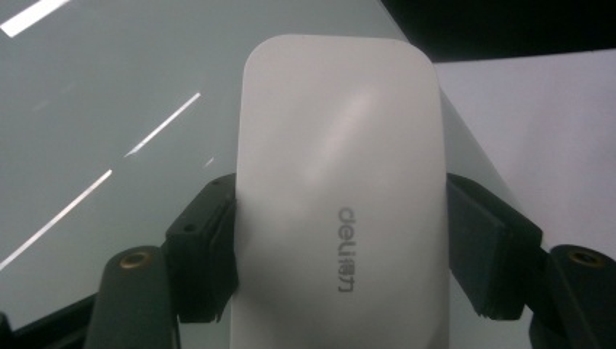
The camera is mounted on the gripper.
Question: Can you see whether point column 577, row 63 or point column 143, row 322 is farther from the camera?
Answer: point column 577, row 63

Question: farther from camera: point column 509, row 101 or point column 310, row 220?
Answer: point column 509, row 101

Question: does point column 533, row 291 exceed 0.1m in distance from the camera
Answer: No

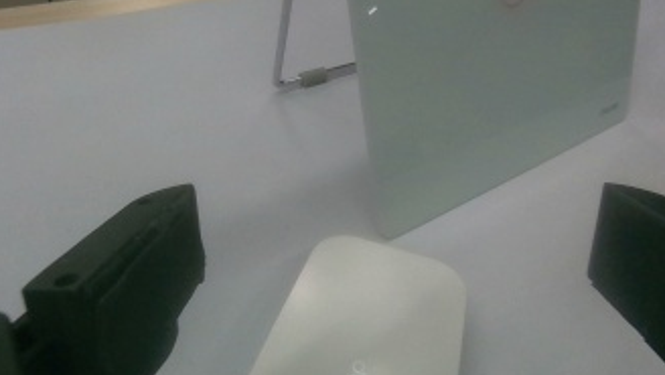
Question: Can you see whether point column 558, row 226 or point column 228, row 343 is farther from the camera?
Answer: point column 558, row 226

Question: farther from camera: point column 564, row 110 or point column 432, row 369?
Answer: point column 564, row 110

Question: does point column 499, row 35 exceed 0.15m in distance from the camera
Answer: Yes

